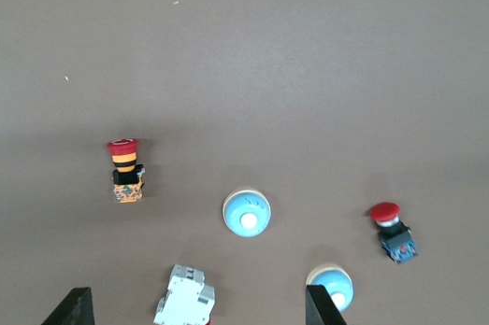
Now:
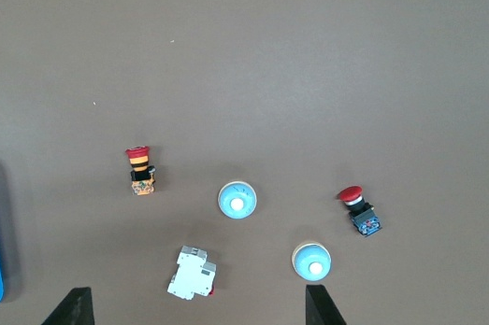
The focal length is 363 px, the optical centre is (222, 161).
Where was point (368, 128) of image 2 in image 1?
[413, 133]
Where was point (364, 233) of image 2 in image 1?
[396, 259]
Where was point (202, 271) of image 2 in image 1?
[199, 299]
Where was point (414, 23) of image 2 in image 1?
[484, 6]
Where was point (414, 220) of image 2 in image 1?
[452, 245]
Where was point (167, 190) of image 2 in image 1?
[159, 195]
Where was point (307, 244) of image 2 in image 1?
[326, 268]
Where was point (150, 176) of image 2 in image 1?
[138, 180]
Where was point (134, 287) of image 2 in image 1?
[110, 312]
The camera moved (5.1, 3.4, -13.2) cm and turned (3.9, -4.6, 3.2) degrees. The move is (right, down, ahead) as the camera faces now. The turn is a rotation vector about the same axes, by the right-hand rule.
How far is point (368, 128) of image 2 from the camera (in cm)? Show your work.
Same point in image 1: (413, 133)
Lens distortion: small
With the camera's turn undone = (413, 133) rotated by (-3.9, 4.6, -3.2) degrees = (450, 145)
Shift in x = 450 - 368 = 82 px
Pixels from centre = 450 - 222 = 228 px
Depth = (focal length * move right - pixels from centre * move ahead) / shift = (363 * 5.1 - 228 * (-13.2)) / 82 = (1851.3 - (-3009.6)) / 82 = 4860.9 / 82 = 59.3 cm
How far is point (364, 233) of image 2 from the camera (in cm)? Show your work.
Same point in image 1: (396, 259)
Lens distortion: small
With the camera's turn undone = (396, 259) rotated by (-3.9, 4.6, -3.2) degrees = (444, 280)
Shift in x = 444 - 364 = 80 px
Pixels from centre = 444 - 222 = 222 px
Depth = (focal length * move right - pixels from centre * move ahead) / shift = (363 * 5.1 - 222 * (-13.2)) / 80 = (1851.3 - (-2930.4)) / 80 = 4781.7 / 80 = 59.8 cm
